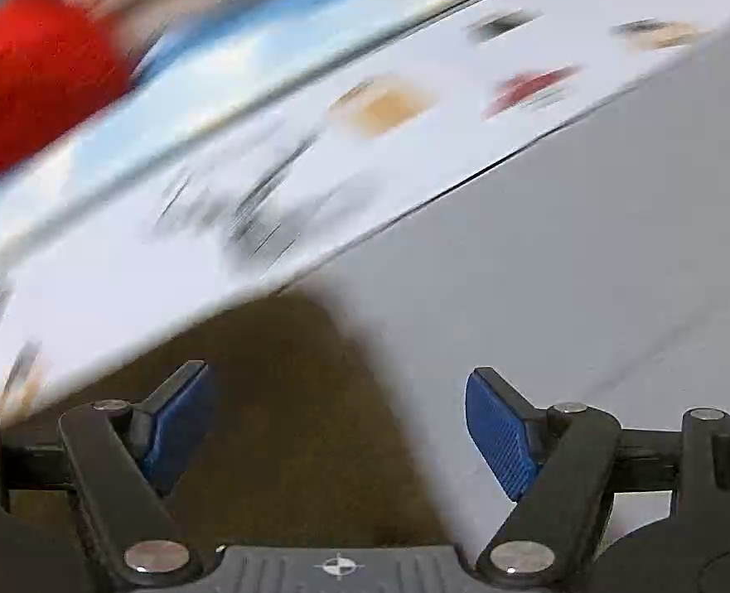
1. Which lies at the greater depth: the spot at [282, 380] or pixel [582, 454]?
The spot at [282, 380].
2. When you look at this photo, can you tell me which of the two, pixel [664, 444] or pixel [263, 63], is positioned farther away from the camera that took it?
Pixel [263, 63].
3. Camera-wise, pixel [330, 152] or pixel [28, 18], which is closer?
Pixel [330, 152].
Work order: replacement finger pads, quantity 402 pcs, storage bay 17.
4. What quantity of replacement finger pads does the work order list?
402 pcs
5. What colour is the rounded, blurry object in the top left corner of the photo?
It is bright red.
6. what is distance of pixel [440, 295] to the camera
About 33.9 cm.
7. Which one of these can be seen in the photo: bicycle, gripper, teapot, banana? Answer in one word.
Gripper
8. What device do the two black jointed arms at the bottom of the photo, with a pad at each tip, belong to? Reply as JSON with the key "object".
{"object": "gripper"}
